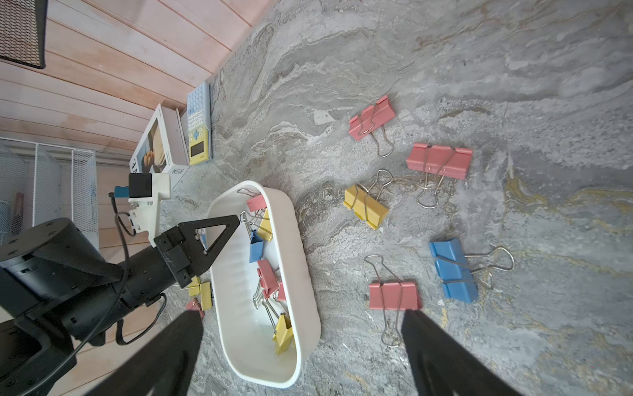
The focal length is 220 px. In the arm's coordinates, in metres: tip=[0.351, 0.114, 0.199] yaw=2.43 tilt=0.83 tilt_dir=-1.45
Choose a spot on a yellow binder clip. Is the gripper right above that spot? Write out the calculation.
Yellow binder clip: pixel (370, 211)
Spot straight below the gripper: (412, 254)
Offset right in the picture ~ -0.038 m
Offset up in the picture ~ 0.043 m
Picture right, in the arm's axes = (cos(yaw), sin(yaw)) = (cos(2.43), sin(2.43)) = (-0.757, 0.653)
Picture up, in the arm's axes = (-sin(yaw), cos(yaw)) = (-0.653, -0.757)
Move = offset right * picture right + offset up * picture up = -0.038 * (-0.757, 0.653) + 0.043 * (-0.653, -0.757) = (0.001, -0.057) m
New position = tip + move = (0.351, 0.114) + (0.001, -0.057) = (0.352, 0.057) m
Length of the move = sqrt(0.001**2 + (-0.057)**2) = 0.057 m
Lined up (within 0.02 m)? 0.057 >= 0.02, so no
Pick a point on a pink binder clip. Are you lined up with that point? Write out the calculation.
Pink binder clip: pixel (376, 114)
Spot straight below the gripper: (412, 254)
Offset right in the picture ~ -0.028 m
Offset up in the picture ~ 0.142 m
Picture right, in the arm's axes = (cos(yaw), sin(yaw)) = (cos(2.43), sin(2.43)) = (-0.757, 0.653)
Picture up, in the arm's axes = (-sin(yaw), cos(yaw)) = (-0.653, -0.757)
Move = offset right * picture right + offset up * picture up = -0.028 * (-0.757, 0.653) + 0.142 * (-0.653, -0.757) = (-0.072, -0.126) m
New position = tip + move = (0.351, 0.114) + (-0.072, -0.126) = (0.279, -0.012) m
Length of the move = sqrt((-0.072)**2 + (-0.126)**2) = 0.145 m
Lined up (within 0.02 m)? 0.145 >= 0.02, so no
